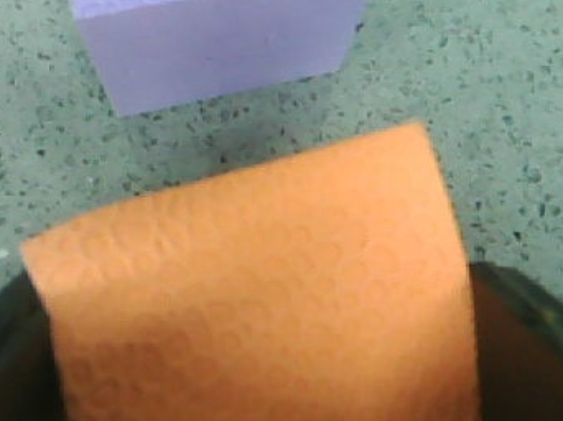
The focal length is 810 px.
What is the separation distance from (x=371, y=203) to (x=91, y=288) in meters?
0.039

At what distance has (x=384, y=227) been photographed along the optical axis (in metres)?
0.112

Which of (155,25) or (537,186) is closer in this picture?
(155,25)

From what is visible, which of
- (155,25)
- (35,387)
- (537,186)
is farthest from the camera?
(537,186)

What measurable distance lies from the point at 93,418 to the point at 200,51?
0.096 metres

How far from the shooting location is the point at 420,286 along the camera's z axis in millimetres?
112

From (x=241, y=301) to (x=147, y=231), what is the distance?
0.016 metres

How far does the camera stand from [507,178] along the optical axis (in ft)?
0.690

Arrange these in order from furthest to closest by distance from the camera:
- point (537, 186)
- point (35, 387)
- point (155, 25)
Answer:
point (537, 186)
point (155, 25)
point (35, 387)

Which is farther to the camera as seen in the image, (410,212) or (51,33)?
(51,33)

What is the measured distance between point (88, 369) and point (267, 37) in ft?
0.319

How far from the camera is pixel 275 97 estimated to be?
211mm

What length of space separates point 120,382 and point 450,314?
0.147 feet

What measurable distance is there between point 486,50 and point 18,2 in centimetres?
12.7

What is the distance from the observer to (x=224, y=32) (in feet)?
0.561

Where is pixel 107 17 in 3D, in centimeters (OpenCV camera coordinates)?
(-3.3, -3.7, 15.1)

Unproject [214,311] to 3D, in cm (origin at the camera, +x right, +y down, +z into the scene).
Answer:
(-0.9, 1.3, 10.7)

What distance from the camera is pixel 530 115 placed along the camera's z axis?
214mm

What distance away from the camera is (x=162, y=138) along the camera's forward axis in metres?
0.207

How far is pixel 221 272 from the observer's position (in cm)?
10.8

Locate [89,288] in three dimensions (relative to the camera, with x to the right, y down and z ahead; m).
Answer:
(-0.025, 0.010, 0.105)

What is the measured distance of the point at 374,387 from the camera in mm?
110

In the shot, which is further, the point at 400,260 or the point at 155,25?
the point at 155,25
